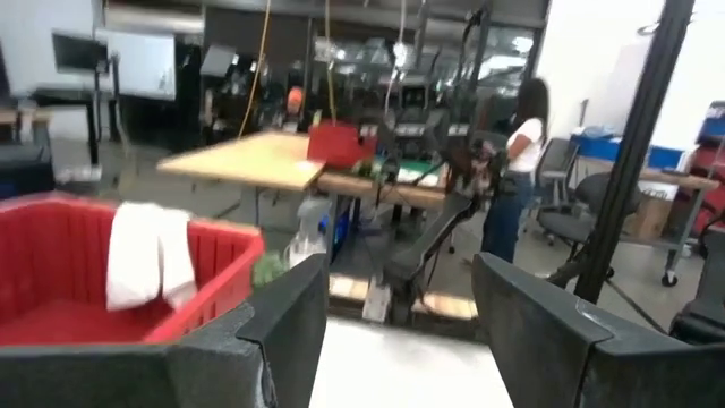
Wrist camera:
The distance separating the surface at 179,141 and the surface at 453,272 is roughly 3.14 m.
Depth-wise, of the surface at 453,272 and the surface at 137,75, the nearer is the surface at 453,272.
The surface at 640,151 is at a depth of 0.60 m.
Out of the surface at 179,141 and the surface at 67,103, closest to the camera is the surface at 67,103.
The distance from the surface at 137,75 to the surface at 640,151 is 4.44 m.
The surface at 429,249 lies at roughly 0.79 m from the camera.
The depth at the surface at 196,28 is 3.93 m.
A string stretched from the surface at 429,249 to the surface at 196,28 would measure 4.22 m.
